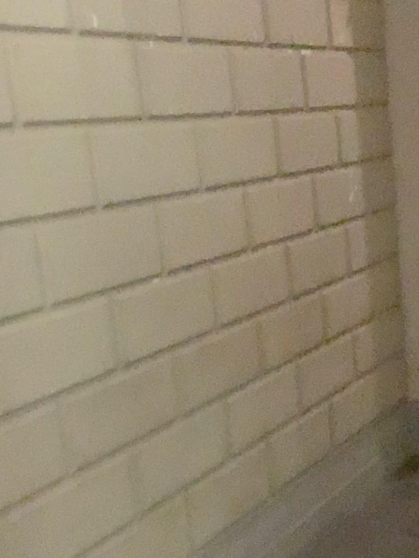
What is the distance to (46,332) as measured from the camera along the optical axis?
311cm

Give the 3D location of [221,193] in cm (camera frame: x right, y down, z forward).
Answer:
(5, -34, 403)

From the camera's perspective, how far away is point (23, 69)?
9.98 feet

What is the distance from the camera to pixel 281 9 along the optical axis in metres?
4.51

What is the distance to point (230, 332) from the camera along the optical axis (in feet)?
13.4

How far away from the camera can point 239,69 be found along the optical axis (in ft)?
13.7

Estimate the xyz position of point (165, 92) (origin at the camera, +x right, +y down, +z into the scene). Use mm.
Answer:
(-160, -687, 3702)

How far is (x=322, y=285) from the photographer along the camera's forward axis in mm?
4851

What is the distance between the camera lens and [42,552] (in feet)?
10.1

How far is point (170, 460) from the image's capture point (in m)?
3.70

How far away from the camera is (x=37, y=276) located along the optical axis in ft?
10.1
